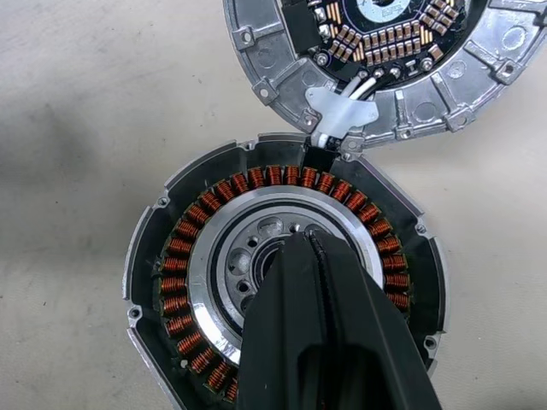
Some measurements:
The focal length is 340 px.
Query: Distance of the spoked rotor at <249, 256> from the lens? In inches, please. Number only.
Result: 4.1
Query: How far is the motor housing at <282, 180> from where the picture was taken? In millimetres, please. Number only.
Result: 121
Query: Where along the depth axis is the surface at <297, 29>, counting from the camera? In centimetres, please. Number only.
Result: 10.2
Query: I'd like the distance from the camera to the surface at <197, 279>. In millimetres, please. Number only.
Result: 102
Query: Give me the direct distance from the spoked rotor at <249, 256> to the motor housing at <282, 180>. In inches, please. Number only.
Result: 1.2
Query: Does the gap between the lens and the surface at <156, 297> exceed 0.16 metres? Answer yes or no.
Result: No.
